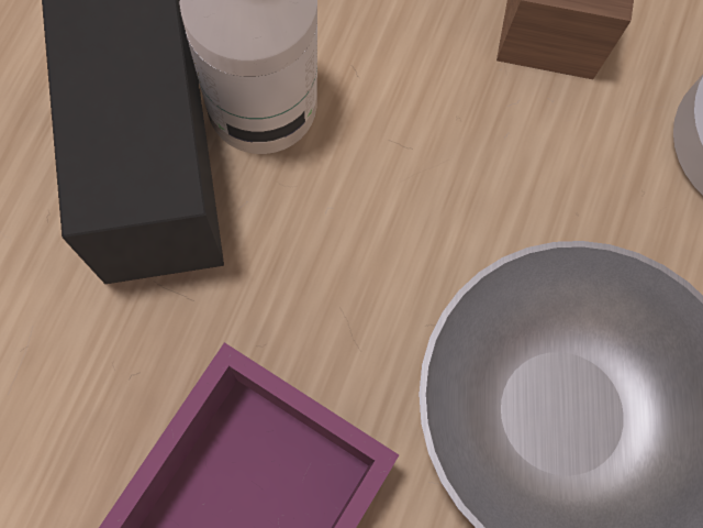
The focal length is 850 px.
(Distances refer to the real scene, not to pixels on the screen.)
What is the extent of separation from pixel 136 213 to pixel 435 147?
0.589ft

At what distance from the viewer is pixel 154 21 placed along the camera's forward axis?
39.8 cm

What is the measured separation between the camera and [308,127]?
18.54 inches

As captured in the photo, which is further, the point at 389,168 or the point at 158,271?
the point at 389,168

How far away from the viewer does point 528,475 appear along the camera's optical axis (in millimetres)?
424

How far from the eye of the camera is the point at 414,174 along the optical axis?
47.0cm

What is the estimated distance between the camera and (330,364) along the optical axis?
1.440ft

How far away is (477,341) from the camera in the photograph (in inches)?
16.96

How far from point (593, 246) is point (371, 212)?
4.61 inches

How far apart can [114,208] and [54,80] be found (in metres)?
0.07

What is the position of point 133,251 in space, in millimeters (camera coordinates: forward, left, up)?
(402, 104, 6)

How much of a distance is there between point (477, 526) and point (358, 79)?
9.82 inches

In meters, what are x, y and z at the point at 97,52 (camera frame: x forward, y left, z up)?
(0.392, 0.118, 0.098)

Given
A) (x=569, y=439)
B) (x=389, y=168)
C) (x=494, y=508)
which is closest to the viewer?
(x=494, y=508)

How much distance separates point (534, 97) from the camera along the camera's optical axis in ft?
1.59

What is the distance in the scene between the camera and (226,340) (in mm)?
440

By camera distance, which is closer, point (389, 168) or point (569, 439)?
point (569, 439)
